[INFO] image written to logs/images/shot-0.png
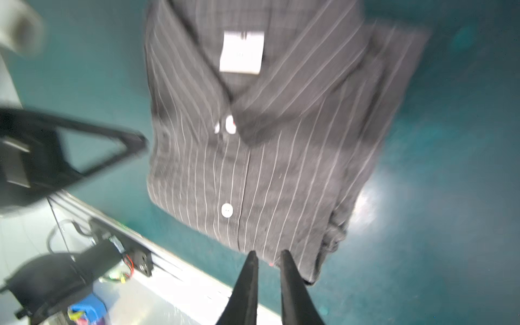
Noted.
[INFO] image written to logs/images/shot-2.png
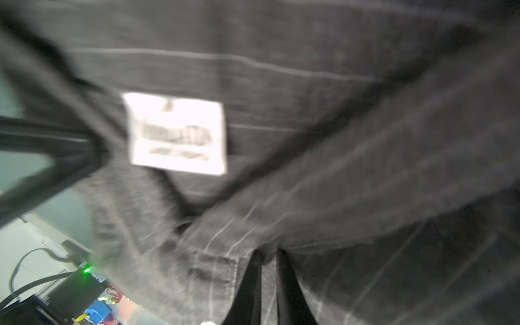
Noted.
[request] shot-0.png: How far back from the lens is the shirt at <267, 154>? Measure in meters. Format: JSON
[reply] {"estimate_m": 0.151}
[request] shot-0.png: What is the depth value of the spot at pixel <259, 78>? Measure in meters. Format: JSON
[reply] {"estimate_m": 0.137}
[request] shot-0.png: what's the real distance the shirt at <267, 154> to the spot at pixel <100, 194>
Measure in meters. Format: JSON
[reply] {"estimate_m": 0.440}
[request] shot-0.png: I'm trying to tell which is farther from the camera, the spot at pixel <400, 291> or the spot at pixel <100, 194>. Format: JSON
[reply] {"estimate": "spot at pixel <100, 194>"}
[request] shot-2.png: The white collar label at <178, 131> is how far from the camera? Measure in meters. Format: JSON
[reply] {"estimate_m": 0.060}
